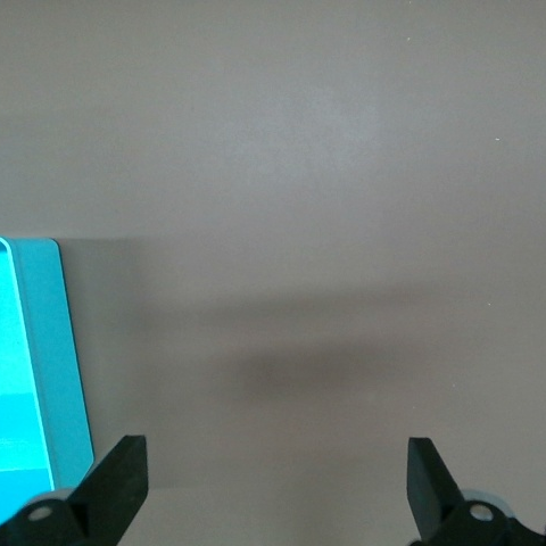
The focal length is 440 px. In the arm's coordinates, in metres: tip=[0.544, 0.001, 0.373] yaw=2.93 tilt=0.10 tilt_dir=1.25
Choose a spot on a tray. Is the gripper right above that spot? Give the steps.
Tray: at (59, 340)
Going straight down, the gripper lands at: (302, 269)
Offset right in the image ~ -0.285 m
Offset up in the image ~ -0.072 m
Image right, in the arm's axes = (cos(yaw), sin(yaw)) = (cos(2.93), sin(2.93)) = (-0.978, 0.210)
Image up, in the arm's axes = (-sin(yaw), cos(yaw)) = (-0.210, -0.978)
Move = offset right * image right + offset up * image up = -0.285 * (-0.978, 0.210) + (-0.072) * (-0.210, -0.978) = (0.294, 0.011) m
Goal = tip + move = (0.544, 0.001) + (0.294, 0.011) = (0.838, 0.012) m
Length of the move = sqrt(0.294**2 + 0.011**2) = 0.294 m
Lined up (within 0.02 m)? 0.294 >= 0.02, so no
